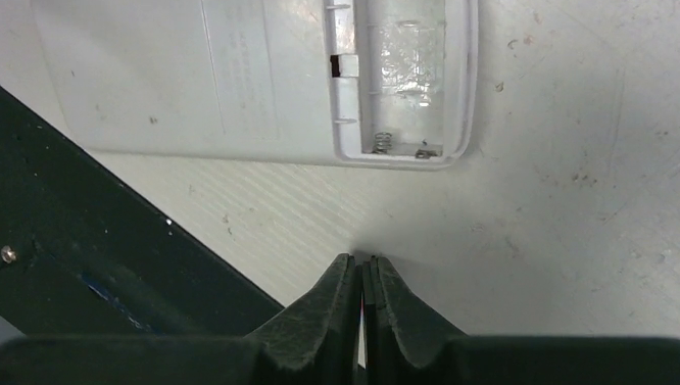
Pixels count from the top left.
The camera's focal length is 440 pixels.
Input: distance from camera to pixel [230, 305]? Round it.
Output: Roughly 0.18m.
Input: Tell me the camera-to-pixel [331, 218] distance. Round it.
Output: Roughly 0.15m.
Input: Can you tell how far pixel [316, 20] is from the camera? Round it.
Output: Roughly 0.11m.
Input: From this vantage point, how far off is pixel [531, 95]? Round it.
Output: Roughly 0.11m.
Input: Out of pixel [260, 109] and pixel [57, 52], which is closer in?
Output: Pixel [260, 109].
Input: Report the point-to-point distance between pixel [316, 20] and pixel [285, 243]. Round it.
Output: Roughly 0.08m.
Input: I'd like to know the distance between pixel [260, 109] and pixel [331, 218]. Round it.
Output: Roughly 0.04m.
